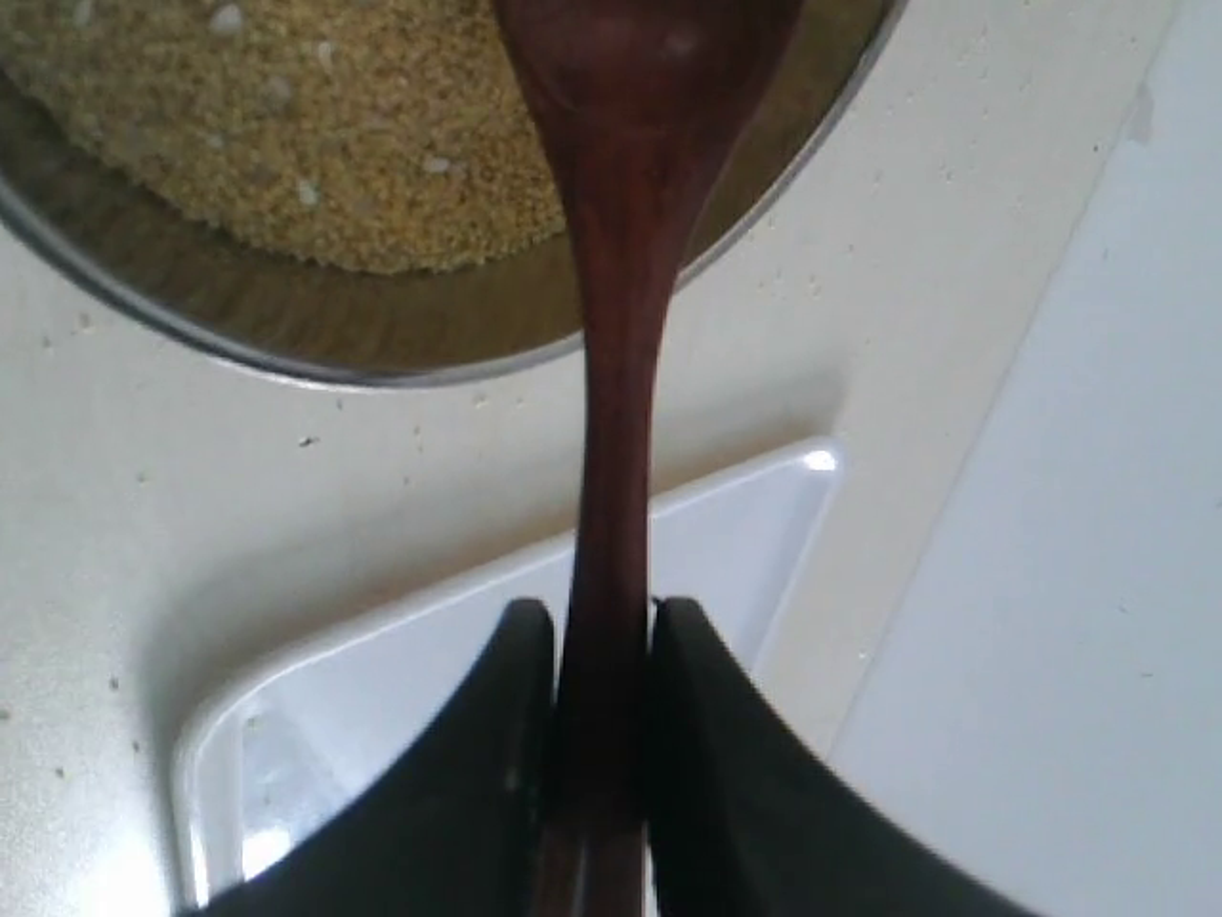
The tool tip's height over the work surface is 10.7 cm.
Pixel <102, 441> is 0.0 cm above the work surface.
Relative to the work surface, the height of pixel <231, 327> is 6.4 cm.
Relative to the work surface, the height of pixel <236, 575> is 0.0 cm.
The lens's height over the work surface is 15.8 cm.
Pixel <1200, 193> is 3.9 cm above the work surface.
